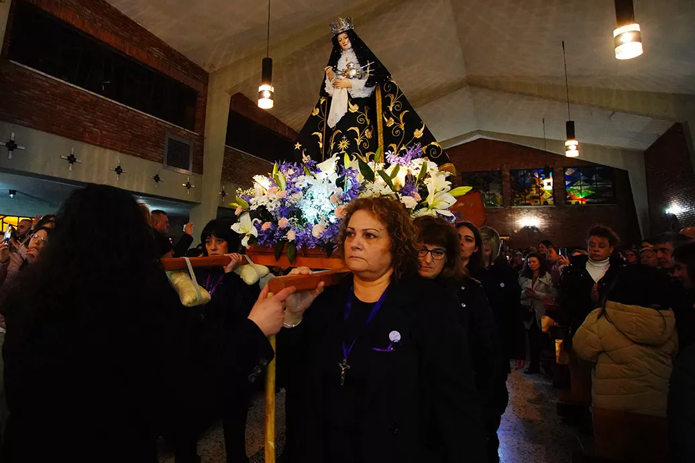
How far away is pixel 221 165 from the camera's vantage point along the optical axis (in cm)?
939

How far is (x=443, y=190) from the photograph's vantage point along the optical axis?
2073 millimetres

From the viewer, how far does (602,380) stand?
2.65m

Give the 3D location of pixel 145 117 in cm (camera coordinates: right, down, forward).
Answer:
(-419, -237, 795)

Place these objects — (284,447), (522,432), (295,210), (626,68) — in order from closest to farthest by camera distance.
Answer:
(295,210) → (284,447) → (522,432) → (626,68)

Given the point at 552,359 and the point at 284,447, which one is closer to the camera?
the point at 284,447

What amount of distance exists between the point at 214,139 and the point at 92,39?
312cm

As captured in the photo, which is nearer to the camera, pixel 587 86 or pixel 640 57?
pixel 640 57

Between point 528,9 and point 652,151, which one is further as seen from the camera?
point 652,151

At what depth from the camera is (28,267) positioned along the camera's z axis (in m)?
1.15

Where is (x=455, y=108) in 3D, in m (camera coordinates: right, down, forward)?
(3.70, -4.26, 13.77)

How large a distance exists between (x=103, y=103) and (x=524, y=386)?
27.0 ft

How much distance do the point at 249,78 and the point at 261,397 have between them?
24.3ft

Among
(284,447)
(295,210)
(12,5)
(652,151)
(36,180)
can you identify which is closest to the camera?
(295,210)

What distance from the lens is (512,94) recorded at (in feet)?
38.6

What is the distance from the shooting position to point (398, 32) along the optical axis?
30.1 ft

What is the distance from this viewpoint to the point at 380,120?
2.51 m

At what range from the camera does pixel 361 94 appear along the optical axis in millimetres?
2530

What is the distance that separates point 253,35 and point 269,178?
291 inches

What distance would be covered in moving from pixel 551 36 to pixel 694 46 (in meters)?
2.24

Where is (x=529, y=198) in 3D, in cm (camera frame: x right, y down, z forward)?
(792, -145, 1771)

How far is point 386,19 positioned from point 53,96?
22.0 feet

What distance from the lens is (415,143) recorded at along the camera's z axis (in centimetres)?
244
